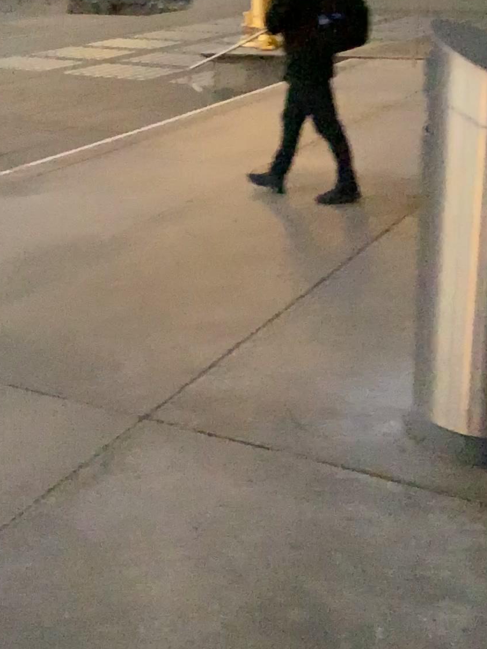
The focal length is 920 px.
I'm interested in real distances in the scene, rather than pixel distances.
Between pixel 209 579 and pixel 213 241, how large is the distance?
9.00 ft

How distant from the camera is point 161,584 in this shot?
2365 millimetres

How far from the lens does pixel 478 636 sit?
7.06ft

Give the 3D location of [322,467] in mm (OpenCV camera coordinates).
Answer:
(242, 439, 2854)

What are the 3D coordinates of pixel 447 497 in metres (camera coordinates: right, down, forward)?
(0.59, 0.50, 2.67)

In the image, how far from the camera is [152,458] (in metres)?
2.94

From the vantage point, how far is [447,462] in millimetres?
2836

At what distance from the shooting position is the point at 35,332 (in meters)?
3.90

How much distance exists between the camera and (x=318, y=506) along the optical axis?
2.66 meters

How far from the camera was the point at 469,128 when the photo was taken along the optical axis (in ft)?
8.12

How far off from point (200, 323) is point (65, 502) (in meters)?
1.35

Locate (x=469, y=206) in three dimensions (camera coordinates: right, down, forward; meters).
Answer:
(0.63, -0.33, 2.54)

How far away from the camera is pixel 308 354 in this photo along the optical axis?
11.8ft

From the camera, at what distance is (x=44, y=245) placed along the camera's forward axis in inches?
195
